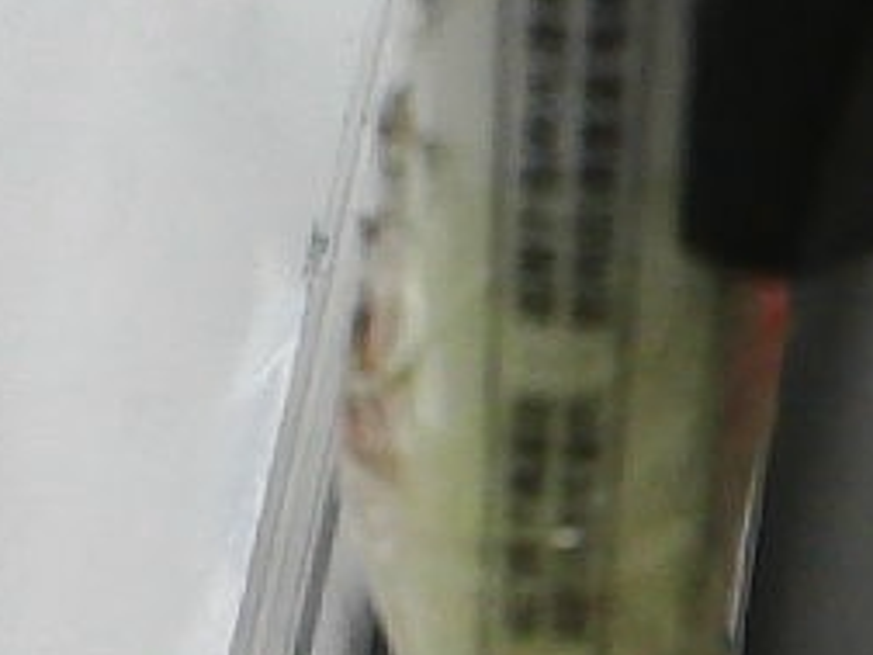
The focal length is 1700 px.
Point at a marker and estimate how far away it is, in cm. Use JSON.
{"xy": [566, 382], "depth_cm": 7.3}
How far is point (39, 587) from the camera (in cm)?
23.8
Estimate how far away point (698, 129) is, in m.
0.07
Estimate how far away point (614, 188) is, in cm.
6.8
